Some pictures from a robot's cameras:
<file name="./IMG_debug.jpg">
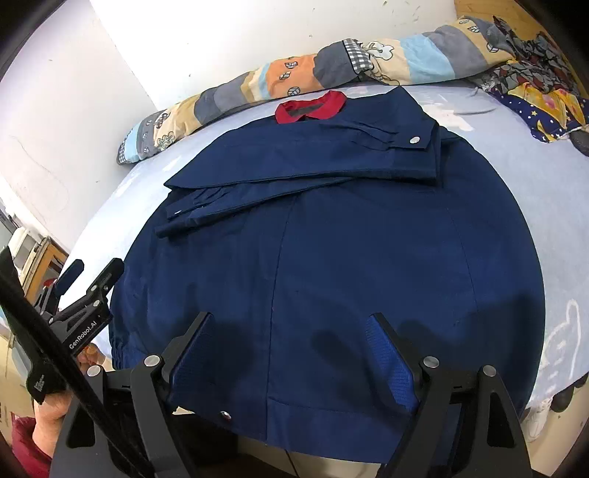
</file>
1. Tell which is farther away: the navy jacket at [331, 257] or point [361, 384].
The navy jacket at [331, 257].
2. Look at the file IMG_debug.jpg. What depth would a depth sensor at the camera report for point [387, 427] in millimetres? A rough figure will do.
119 millimetres.
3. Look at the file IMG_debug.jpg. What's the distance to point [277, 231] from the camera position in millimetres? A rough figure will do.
239 millimetres.
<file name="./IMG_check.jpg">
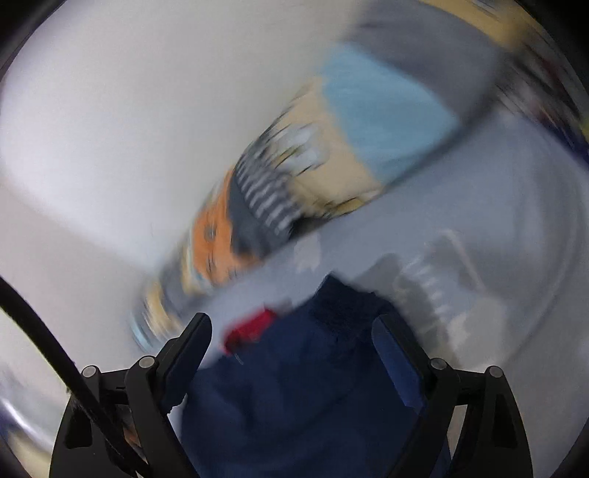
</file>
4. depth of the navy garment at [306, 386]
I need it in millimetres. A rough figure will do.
225 millimetres.
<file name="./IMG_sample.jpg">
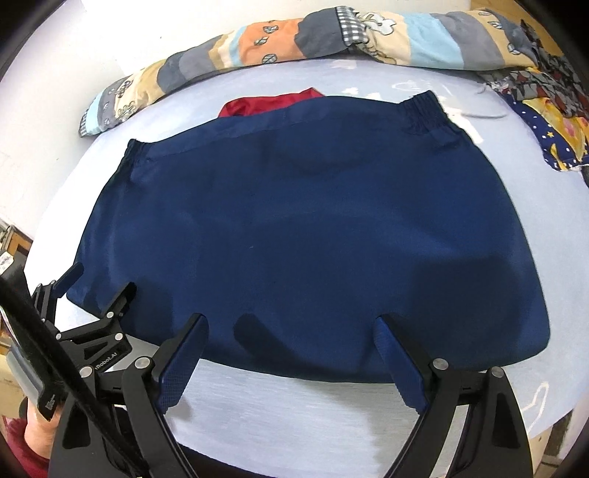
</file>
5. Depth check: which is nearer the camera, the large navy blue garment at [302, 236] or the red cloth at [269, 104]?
The large navy blue garment.
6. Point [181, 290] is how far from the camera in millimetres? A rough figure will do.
173 millimetres.
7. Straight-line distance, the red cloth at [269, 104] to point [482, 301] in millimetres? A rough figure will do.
346 millimetres.
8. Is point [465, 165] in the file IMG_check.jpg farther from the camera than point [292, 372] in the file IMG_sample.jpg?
Yes.
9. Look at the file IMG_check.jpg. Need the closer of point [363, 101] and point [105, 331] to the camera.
Point [363, 101].
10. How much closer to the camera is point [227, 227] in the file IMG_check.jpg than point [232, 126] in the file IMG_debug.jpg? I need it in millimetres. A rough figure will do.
166 millimetres.
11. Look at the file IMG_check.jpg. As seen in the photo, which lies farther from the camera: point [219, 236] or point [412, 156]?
Point [219, 236].
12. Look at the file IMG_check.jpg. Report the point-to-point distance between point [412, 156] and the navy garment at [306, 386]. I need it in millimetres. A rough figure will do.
294 millimetres.
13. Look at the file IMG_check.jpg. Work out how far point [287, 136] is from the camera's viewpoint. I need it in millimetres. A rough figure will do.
312 millimetres.
